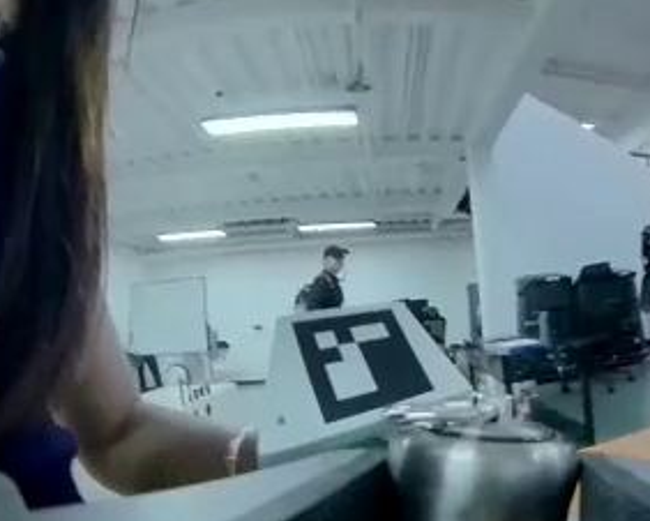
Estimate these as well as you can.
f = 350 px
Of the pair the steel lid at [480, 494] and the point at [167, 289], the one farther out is the point at [167, 289].
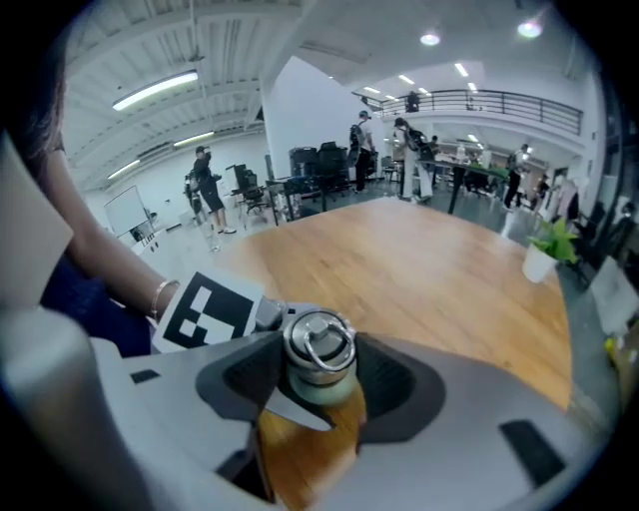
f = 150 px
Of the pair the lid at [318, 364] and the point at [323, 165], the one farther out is the point at [323, 165].
